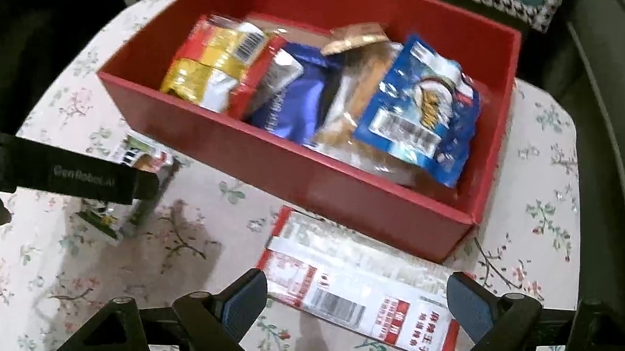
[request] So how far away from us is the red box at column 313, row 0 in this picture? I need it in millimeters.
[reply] around 296 mm
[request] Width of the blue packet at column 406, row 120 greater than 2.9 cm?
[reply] yes
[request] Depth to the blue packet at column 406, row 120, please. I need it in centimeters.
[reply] around 20.4 cm
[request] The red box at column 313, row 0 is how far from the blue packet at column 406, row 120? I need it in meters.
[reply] around 0.182 m
